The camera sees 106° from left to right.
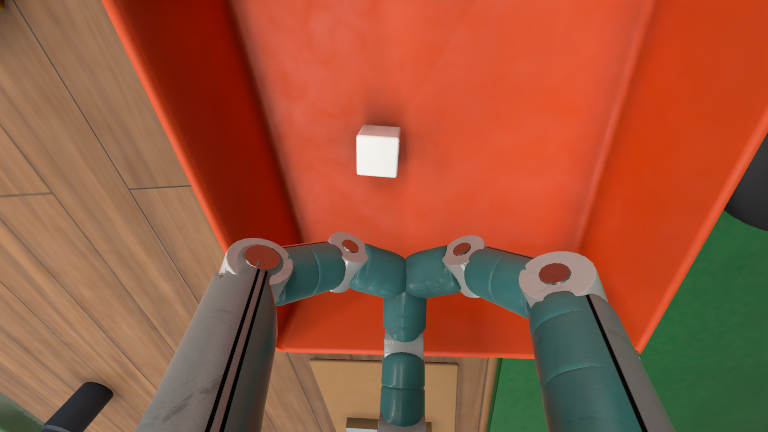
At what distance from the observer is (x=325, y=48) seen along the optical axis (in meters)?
0.264

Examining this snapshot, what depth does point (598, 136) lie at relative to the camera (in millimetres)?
281

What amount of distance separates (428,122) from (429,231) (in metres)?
0.131

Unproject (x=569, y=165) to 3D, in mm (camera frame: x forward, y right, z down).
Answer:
(298, 191, -52)

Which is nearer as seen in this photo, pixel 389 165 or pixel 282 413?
pixel 389 165

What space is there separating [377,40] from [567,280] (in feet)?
0.848

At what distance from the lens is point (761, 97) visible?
0.156 metres

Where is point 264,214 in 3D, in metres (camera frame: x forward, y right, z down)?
(0.298, -0.123, -0.002)

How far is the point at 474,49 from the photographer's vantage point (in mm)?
253

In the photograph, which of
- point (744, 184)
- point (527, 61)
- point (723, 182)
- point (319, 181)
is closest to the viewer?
point (723, 182)

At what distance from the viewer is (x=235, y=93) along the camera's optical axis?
0.847 feet

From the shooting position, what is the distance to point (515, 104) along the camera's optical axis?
0.273 m

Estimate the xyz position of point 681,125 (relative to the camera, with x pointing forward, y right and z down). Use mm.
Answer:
(204, 210, -64)

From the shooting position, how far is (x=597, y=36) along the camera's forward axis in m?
0.240

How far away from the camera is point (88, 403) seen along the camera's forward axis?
643mm

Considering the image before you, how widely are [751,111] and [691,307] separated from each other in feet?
5.990

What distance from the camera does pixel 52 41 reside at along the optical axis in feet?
0.960

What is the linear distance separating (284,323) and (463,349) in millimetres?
197

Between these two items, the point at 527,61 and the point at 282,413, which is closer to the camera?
the point at 527,61

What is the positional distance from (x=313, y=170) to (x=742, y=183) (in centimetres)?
79.8

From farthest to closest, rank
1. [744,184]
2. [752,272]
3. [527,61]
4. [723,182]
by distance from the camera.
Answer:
1. [752,272]
2. [744,184]
3. [527,61]
4. [723,182]

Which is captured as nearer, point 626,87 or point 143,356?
point 626,87

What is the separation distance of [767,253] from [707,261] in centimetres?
20.5
